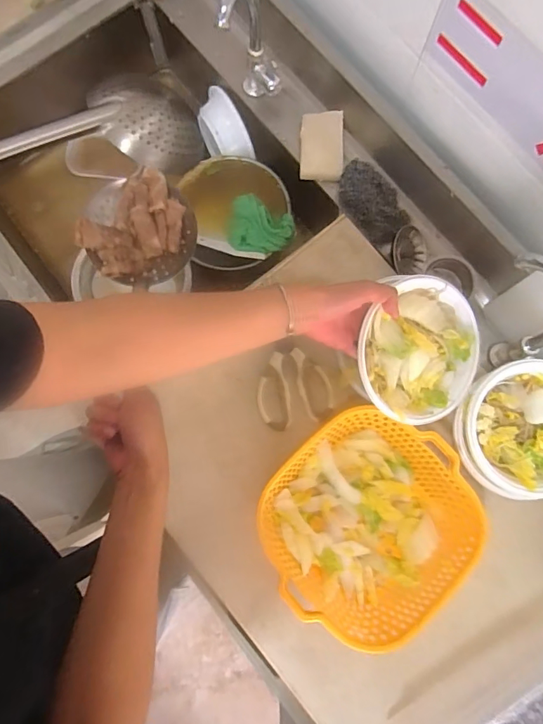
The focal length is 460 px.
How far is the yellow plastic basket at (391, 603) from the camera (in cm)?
54.2
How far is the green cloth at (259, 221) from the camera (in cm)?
72.7
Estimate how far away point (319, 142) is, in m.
0.66
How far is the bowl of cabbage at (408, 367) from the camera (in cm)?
55.9
